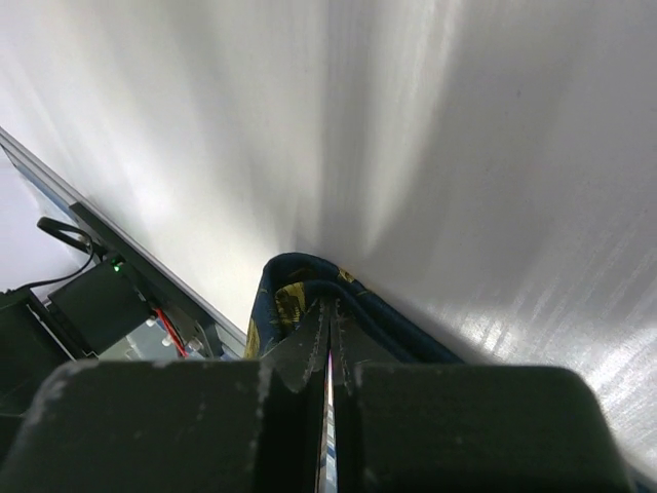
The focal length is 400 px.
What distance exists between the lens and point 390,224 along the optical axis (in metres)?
0.115

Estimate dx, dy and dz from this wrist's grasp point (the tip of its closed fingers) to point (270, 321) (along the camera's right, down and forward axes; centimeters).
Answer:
(-1.9, 0.7, -1.2)

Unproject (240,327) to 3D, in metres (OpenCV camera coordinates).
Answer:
(-0.060, 0.049, 0.268)

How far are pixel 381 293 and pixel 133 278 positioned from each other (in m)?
0.263

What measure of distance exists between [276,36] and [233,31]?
1.8 centimetres

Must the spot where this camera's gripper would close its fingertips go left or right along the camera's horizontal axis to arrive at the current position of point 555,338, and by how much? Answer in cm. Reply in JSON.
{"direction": "right", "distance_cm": 5.9}

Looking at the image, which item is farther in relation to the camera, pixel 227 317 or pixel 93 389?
pixel 227 317

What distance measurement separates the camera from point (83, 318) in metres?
0.298

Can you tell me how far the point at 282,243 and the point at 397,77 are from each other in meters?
0.091

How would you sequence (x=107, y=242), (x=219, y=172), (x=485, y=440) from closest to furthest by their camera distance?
(x=485, y=440), (x=219, y=172), (x=107, y=242)

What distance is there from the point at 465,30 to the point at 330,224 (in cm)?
7.5

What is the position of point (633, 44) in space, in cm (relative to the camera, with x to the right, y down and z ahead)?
(4.6, -3.2, 5.8)

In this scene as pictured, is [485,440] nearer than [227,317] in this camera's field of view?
Yes

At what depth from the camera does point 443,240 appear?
0.346 ft

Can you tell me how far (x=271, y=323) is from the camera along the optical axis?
13.7cm

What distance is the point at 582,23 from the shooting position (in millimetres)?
60

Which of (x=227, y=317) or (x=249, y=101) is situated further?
(x=227, y=317)

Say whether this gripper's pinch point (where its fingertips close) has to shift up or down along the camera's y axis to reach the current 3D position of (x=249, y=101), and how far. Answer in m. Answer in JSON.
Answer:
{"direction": "up", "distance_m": 0.066}

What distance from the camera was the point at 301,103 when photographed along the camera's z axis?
0.111 meters

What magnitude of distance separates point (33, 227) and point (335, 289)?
1.983 feet

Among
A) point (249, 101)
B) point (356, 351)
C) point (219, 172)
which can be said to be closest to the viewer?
point (356, 351)

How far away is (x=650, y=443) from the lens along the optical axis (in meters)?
0.096

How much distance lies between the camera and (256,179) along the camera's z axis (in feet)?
0.490

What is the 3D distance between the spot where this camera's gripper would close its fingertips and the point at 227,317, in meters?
0.150

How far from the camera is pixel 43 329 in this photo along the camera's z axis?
27.8cm

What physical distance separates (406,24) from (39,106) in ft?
1.046

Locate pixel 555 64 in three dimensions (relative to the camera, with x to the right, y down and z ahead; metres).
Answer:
(0.039, -0.032, 0.066)
